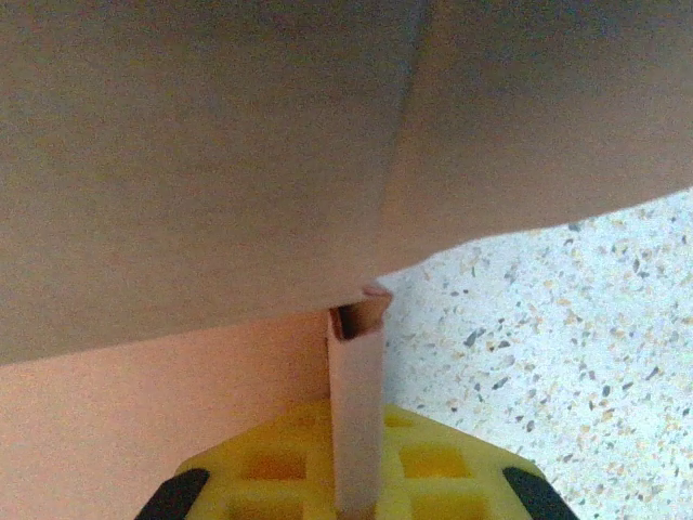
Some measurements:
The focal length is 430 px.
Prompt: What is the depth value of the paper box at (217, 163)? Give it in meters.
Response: 0.079 m

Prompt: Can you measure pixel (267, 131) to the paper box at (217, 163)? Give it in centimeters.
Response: 1.1 cm

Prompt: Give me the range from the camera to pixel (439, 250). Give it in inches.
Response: 3.6 in

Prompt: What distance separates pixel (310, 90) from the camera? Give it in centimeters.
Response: 7.6 cm

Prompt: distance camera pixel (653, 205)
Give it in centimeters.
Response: 10.5 cm

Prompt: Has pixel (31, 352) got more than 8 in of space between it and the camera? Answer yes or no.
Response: no

